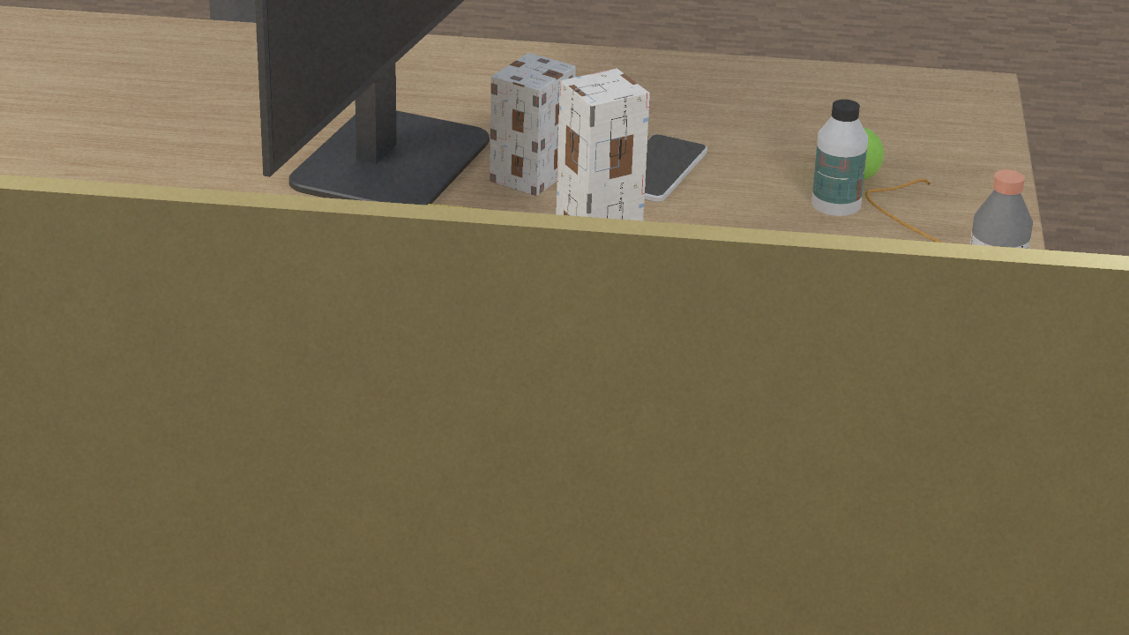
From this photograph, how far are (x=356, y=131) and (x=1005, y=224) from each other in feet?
2.465

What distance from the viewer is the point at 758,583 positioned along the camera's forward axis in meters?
1.686

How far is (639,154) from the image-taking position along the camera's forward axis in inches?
91.90

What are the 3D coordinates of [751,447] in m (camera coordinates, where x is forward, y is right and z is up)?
(1.625, 0.133, -0.093)

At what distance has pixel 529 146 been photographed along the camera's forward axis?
2535 mm

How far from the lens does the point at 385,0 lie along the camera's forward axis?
2500 mm

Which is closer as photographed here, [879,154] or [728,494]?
[728,494]

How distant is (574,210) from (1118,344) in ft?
2.947

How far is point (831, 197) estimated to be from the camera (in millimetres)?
2531

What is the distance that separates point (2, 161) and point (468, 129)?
0.537 metres

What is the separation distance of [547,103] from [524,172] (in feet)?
0.284

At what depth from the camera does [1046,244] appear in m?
3.824

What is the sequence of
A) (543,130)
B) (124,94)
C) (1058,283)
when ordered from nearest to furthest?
(1058,283)
(543,130)
(124,94)

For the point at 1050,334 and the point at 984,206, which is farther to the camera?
the point at 984,206

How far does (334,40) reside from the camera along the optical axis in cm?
239.6

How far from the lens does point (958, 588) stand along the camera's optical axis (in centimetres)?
167.0

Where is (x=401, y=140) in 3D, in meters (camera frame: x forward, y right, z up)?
(2.649, -0.189, 0.206)
